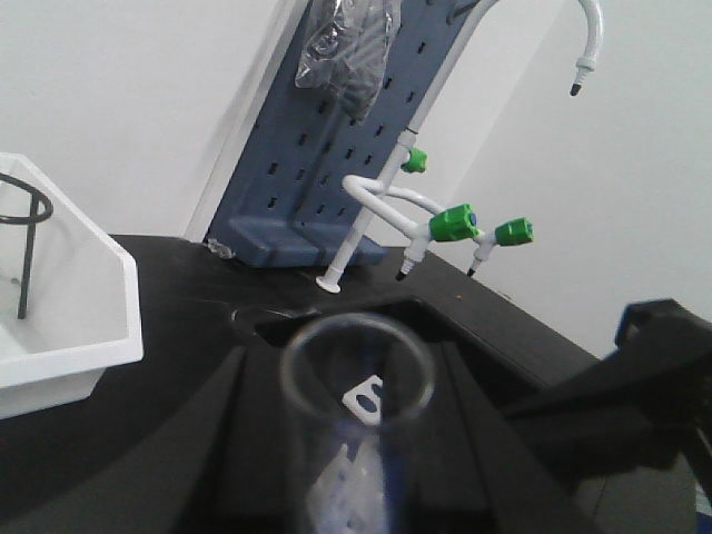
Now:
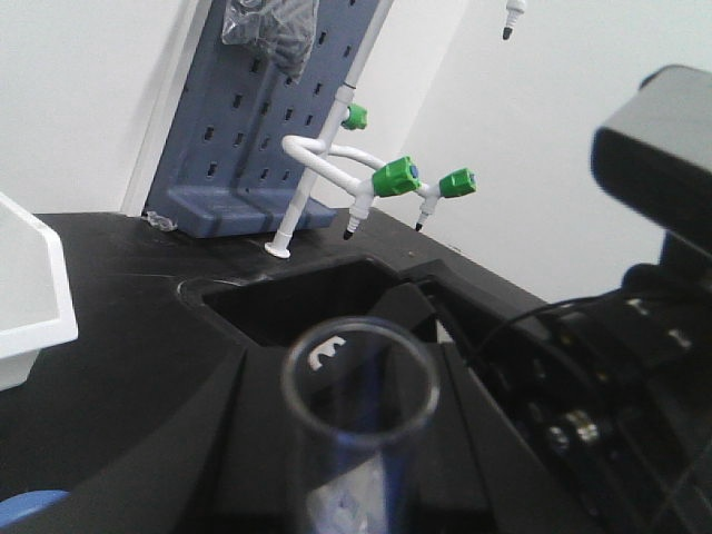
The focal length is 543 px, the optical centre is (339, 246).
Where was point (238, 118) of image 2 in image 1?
[302, 155]
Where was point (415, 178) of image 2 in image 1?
[473, 226]
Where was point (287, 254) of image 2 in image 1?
[337, 289]
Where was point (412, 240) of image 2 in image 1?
[462, 285]
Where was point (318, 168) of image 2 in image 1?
[376, 208]
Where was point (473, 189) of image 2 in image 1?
[530, 239]
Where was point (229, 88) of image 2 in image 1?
[296, 127]
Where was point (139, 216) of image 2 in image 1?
[201, 242]
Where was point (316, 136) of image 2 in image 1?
[375, 177]
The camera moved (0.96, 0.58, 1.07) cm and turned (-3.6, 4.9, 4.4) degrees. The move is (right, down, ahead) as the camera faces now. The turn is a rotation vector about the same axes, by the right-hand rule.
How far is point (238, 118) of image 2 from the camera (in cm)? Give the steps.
Match in image 1: (302, 155)
Lens distortion: small
Corrected for the turn = (302, 155) rotated by (3.6, -4.9, -4.4) degrees = (246, 123)
Disparity in x = 246 − 238 = 8 px, too small to triangulate
Depth ≈ 83.7 cm
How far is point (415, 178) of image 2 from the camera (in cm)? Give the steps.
Match in image 1: (473, 226)
Lens distortion: small
Corrected for the turn = (473, 226) rotated by (3.6, -4.9, -4.4) degrees = (422, 184)
Disparity in x = 422 − 415 = 7 px, too small to triangulate
Depth ≈ 63.6 cm
